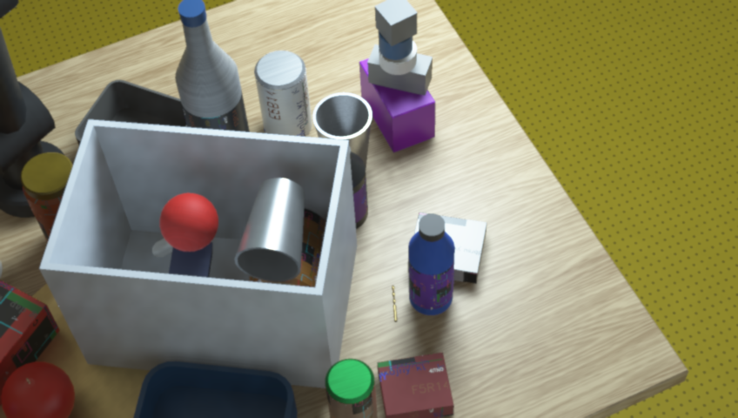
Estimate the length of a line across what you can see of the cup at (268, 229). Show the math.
Real span ≈ 6.2 cm
Edge pixels: (245, 228), (302, 231)
Apparent span = √((302 − 245)² + (231 − 228)²) = 57 px
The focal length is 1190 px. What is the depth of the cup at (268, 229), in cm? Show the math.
Distance = focal length × real span ÷ apparent span = 1190 × 6.2 ÷ 57 = 129.4 cm
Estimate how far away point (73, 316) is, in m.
1.334
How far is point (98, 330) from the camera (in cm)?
135.5
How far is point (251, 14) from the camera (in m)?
1.747
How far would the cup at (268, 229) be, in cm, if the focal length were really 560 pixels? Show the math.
Distance = focal length × real span ÷ apparent span = 560 × 6.2 ÷ 57 = 60.9 cm
